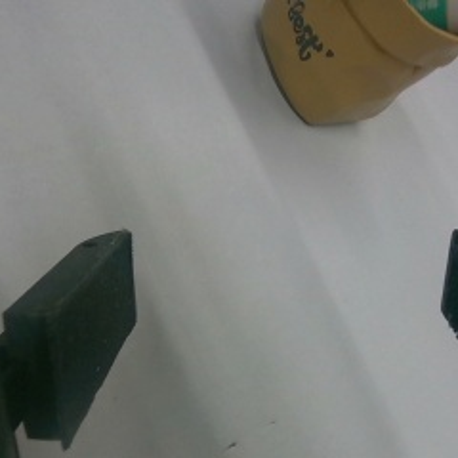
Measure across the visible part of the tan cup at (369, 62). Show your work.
Real span ≈ 8.4 cm
Edges: (268, 62), (449, 62)
Span in pixels = 449 - 268 = 181 px
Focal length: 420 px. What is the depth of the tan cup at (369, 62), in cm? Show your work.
Depth = focal length · real span / span in pixels = 420 · 8.4 / 181 = 19.5 cm
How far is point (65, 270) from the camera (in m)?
0.077
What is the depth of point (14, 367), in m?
0.063
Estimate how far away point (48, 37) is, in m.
0.159
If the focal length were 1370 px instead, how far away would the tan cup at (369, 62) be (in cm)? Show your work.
Depth = focal length · real span / span in pixels = 1370 · 8.4 / 181 = 63.6 cm
